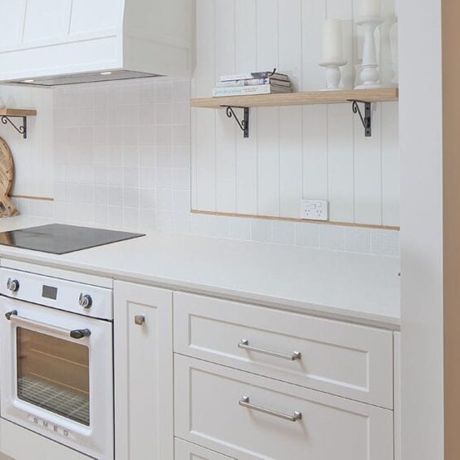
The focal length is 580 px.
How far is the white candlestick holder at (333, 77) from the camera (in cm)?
202.5
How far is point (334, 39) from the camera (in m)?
1.992
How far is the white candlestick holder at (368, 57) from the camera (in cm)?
193.6
